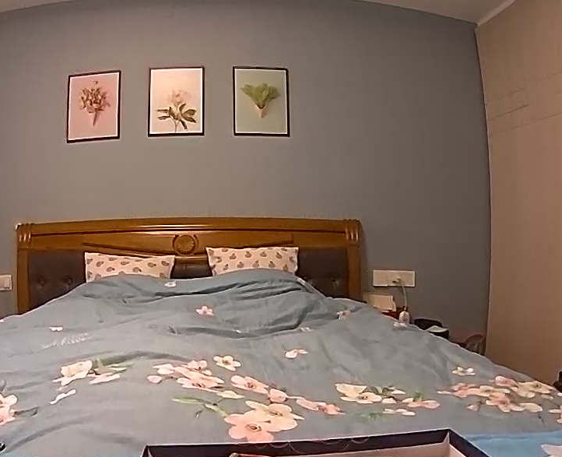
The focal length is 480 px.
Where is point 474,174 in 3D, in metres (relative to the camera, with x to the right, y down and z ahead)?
(1.151, -0.361, 2.702)

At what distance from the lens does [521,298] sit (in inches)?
93.19

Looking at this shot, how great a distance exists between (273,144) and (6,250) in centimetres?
154.4

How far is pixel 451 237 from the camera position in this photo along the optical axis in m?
2.664

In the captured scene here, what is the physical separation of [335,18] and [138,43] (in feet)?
3.651

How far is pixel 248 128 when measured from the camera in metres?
2.520

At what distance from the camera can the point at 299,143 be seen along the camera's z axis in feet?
8.376

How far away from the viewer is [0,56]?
7.686 ft

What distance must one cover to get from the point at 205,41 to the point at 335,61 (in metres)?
0.714

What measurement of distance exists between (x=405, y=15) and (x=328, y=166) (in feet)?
3.758

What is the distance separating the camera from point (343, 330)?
160.9 cm

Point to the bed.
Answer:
[212,377]

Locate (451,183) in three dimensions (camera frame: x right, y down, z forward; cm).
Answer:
(99.2, -29.5, 267.6)

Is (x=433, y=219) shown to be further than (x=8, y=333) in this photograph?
Yes

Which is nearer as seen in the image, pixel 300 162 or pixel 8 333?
pixel 8 333

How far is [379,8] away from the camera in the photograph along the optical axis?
2679 millimetres

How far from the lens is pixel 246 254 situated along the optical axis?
2.253 meters

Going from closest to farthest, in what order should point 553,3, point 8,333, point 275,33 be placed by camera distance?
point 8,333 → point 553,3 → point 275,33
